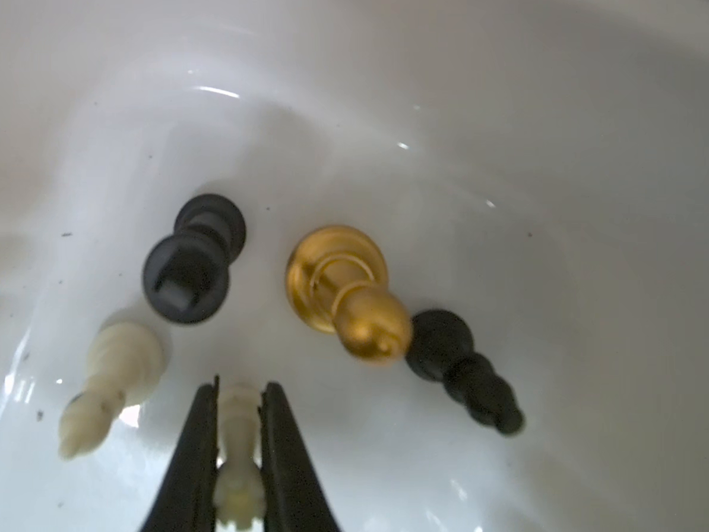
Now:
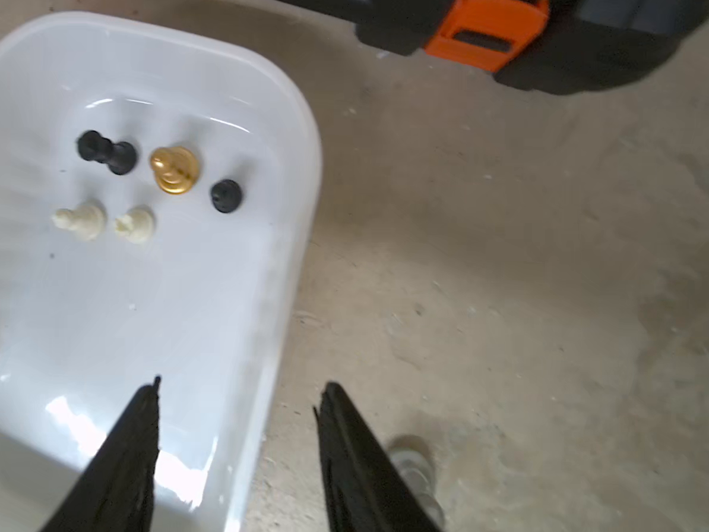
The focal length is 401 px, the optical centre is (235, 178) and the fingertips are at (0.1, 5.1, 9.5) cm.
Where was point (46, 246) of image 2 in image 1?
[24, 399]
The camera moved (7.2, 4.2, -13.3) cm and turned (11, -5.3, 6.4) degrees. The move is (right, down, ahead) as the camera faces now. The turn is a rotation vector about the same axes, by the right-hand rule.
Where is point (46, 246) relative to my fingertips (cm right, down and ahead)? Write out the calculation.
Match in image 1: (24, 399)
Lens distortion: small
Corrected for the turn = (24, 399) rotated by (-11, 5.3, -6.4) degrees = (76, 523)
Parallax in y = 523 - 246 = 277 px
Pixels from centre = 523 - 178 = 345 px
Depth = (focal length × move down - pixels from centre × move ahead) / parallax = (401 × 4.2 - 345 × (-13.3)) / 277 = (1684.2 - (-4588.5)) / 277 = 6272.7 / 277 = 22.6 cm
Right of the camera ≈ -10.7 cm
Down from the camera ≈ 3.6 cm
From the fingertips = (right, down, depth) - fingertips = (-10.7, 3.6, 22.6) - (0.1, 5.1, 9.5) = (-10.8, -1.5, 13.1) cm
Between the fingers? no
